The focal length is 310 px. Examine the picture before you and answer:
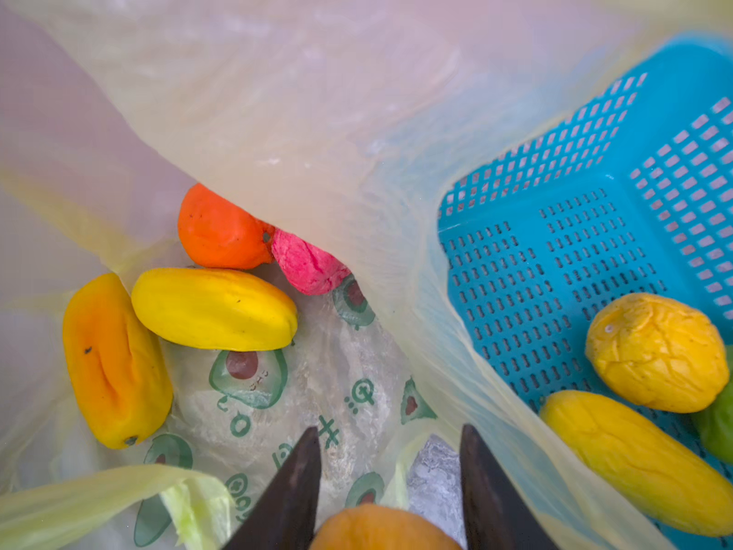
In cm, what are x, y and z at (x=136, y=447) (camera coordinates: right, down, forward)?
(-17.2, 12.1, 24.8)

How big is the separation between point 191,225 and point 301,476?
21.1cm

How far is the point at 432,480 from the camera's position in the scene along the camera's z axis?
222mm

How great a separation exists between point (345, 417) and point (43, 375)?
25.2 centimetres

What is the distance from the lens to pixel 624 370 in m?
0.187

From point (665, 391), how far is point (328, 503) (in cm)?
22.8

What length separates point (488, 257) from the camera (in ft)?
0.874

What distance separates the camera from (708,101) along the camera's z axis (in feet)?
0.661

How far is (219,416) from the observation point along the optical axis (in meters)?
0.248

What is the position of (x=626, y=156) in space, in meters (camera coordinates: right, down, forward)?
(0.232, -0.099, 0.257)

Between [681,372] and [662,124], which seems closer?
[681,372]

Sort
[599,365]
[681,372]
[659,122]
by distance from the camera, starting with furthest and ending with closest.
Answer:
[659,122]
[599,365]
[681,372]

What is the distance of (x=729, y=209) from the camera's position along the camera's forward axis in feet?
0.670

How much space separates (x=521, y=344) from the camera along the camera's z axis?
9.45 inches

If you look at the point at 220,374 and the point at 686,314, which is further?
the point at 220,374

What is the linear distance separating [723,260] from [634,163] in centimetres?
9.8

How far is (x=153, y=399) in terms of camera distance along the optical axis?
23.1cm

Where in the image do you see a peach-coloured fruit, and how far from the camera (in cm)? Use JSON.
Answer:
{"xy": [384, 528], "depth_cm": 8.0}
